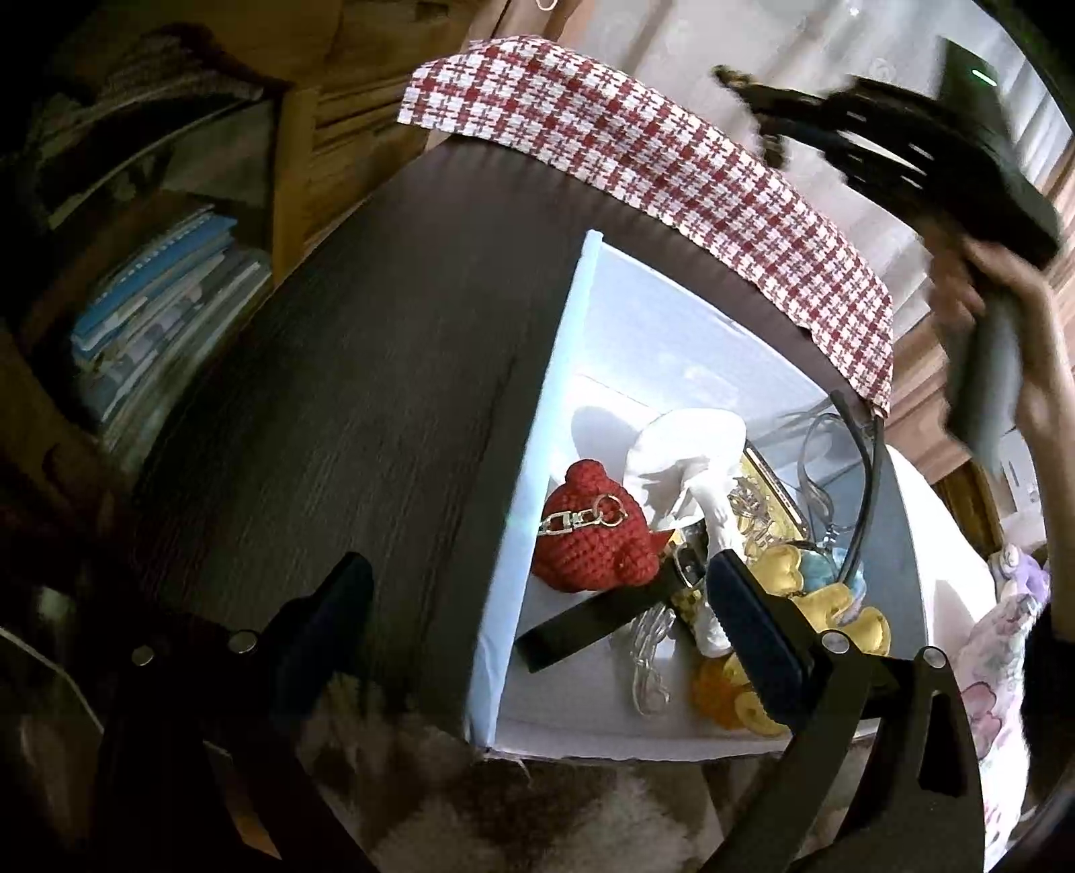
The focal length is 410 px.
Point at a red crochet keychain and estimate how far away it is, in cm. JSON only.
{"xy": [592, 531], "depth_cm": 10.5}
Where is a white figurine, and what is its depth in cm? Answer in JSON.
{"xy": [693, 464], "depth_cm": 13.6}
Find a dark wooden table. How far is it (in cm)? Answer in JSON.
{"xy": [350, 377], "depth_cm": 14.8}
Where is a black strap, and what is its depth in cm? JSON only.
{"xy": [592, 625], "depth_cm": 11.1}
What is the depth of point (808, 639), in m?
0.06
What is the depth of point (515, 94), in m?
0.28
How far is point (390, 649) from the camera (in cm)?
10.8
